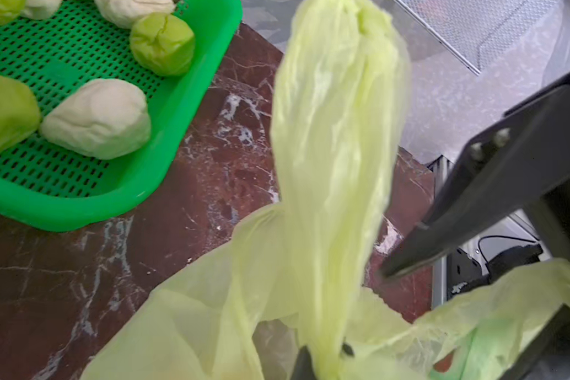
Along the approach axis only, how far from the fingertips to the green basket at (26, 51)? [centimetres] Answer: approximately 32.4 centimetres
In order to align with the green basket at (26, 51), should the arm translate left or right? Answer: left
